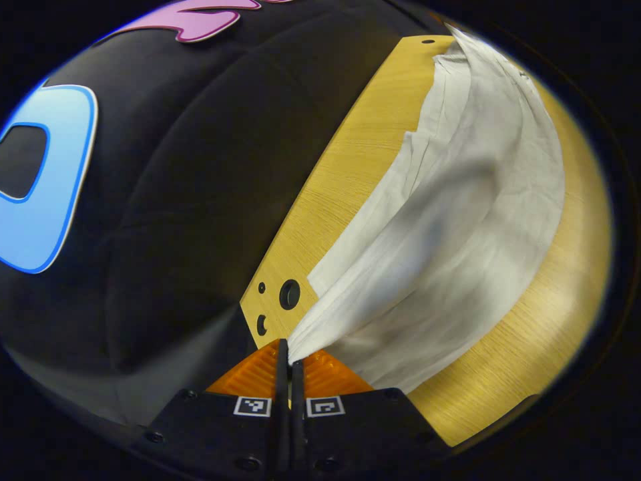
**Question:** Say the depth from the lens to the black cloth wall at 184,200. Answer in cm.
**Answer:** The camera is 22.8 cm from the black cloth wall at 184,200.

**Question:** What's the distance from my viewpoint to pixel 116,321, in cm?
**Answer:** Approximately 20.3 cm.

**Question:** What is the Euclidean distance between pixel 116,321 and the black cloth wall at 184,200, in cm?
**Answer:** ~26.4 cm

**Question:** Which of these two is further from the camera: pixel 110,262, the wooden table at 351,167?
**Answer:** That would be the wooden table at 351,167.

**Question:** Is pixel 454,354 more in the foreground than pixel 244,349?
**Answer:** Yes.

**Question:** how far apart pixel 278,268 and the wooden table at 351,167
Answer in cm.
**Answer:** My estimate is 22.3 cm.

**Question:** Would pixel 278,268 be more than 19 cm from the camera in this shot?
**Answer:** Yes.

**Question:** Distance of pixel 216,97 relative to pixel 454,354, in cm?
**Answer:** My estimate is 39.3 cm.

